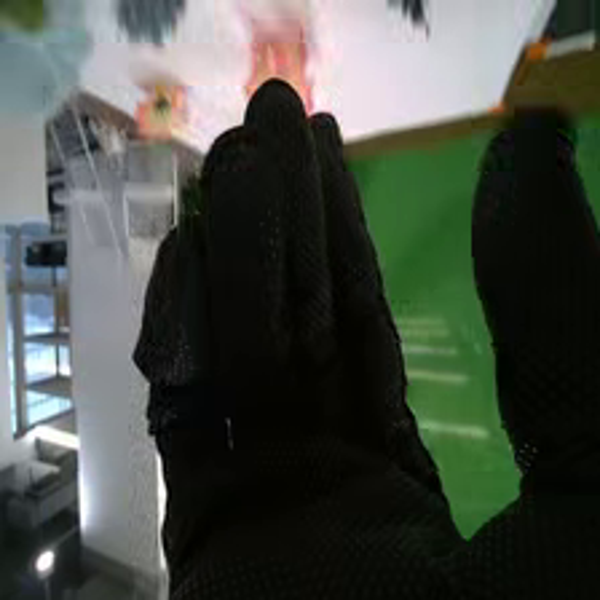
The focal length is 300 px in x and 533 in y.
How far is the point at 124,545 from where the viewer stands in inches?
112.84

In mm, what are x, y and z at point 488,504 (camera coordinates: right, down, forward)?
(681, 427, 1100)

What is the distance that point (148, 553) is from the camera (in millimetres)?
2790

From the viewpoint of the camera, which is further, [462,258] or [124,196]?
[124,196]

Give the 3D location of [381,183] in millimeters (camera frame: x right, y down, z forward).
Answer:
(317, -260, 1220)

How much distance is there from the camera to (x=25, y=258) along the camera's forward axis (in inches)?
142.00

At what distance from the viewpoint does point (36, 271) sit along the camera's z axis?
11.910 ft

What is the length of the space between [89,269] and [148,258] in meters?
0.687

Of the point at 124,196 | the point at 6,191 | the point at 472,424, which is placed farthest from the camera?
the point at 124,196

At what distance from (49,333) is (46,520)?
47.88 inches

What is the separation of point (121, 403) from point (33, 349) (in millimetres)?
1909

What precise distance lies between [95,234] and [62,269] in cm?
128.1

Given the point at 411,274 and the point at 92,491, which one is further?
the point at 92,491

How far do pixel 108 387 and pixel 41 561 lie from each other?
4.071 feet

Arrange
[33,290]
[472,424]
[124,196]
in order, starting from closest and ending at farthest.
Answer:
1. [472,424]
2. [124,196]
3. [33,290]

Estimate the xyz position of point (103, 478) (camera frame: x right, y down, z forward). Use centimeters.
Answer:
(-192.4, 97.7, 288.7)

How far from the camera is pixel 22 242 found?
3611 mm

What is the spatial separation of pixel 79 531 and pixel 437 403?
3.780 metres

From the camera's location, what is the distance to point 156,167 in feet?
7.974

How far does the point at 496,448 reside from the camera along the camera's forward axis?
1.097 m

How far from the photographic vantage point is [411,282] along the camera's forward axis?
1210 mm

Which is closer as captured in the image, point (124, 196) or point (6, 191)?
point (6, 191)

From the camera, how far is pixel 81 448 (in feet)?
9.683
